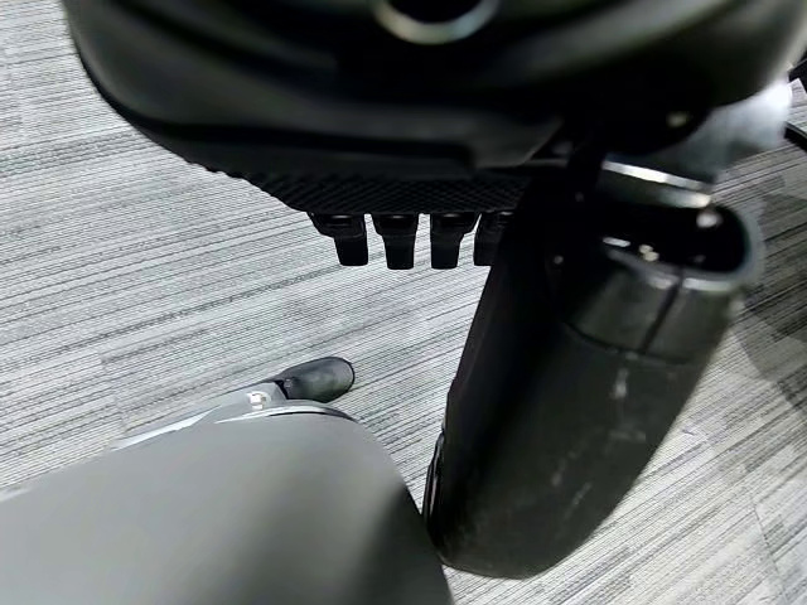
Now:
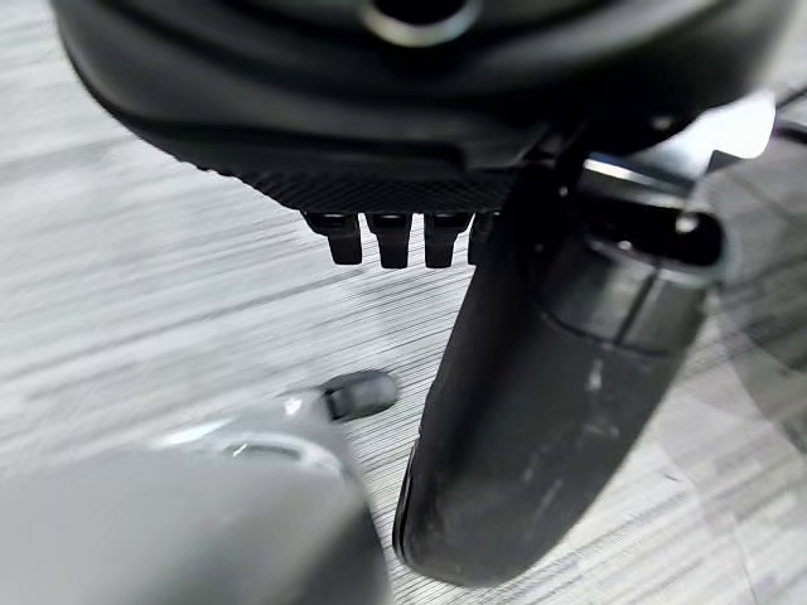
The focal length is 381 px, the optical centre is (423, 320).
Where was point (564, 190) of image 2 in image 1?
on the gripper
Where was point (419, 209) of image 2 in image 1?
on the gripper
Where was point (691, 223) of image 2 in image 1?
on the gripper
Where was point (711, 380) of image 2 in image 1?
hidden
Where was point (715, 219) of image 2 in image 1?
on the gripper
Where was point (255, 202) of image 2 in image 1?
hidden
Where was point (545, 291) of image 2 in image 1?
on the gripper
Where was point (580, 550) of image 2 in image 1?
hidden
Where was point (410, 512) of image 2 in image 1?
on the gripper
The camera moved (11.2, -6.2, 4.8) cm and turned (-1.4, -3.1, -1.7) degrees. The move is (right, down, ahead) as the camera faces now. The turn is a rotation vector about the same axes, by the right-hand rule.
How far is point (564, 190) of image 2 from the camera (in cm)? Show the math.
Same point in image 1: it moves with the camera, so can't triangulate
Estimated depth ≈ 5.2 cm
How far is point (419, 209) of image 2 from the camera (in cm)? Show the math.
Same point in image 1: it moves with the camera, so can't triangulate
Estimated depth ≈ 8.5 cm
